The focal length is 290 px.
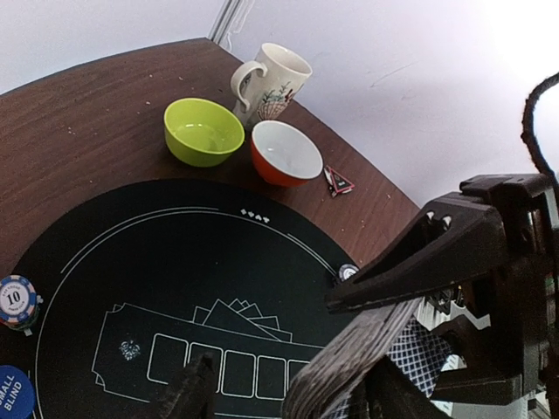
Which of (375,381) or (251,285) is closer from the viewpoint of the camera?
(375,381)

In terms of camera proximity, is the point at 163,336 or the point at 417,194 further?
the point at 417,194

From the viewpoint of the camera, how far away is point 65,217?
24.9 centimetres

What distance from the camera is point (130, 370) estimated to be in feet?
0.688

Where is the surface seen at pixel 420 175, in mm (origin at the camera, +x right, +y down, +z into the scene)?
(325, -106, 666)

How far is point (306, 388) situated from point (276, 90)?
1.391 feet

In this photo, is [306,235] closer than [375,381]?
No

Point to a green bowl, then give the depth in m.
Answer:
(203, 131), 0.405 m

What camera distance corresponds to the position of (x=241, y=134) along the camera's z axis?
39.2 centimetres

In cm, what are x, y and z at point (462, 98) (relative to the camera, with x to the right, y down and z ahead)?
(38.2, -26.3, 52.9)

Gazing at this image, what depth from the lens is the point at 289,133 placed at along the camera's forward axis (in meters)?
0.453

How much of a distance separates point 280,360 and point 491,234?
0.263m

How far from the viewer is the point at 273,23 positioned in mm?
617

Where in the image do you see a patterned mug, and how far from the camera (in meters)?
(271, 83), 0.411 meters

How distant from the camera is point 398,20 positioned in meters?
0.499

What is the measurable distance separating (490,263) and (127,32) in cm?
62.7

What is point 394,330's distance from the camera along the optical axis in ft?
0.279

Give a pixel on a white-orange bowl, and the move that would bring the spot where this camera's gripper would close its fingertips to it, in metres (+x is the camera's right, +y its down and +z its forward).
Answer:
[287,150], offset (-0.001, -0.159, 0.361)

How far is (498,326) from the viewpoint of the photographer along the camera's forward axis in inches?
4.29

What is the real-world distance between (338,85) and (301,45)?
5.22 inches
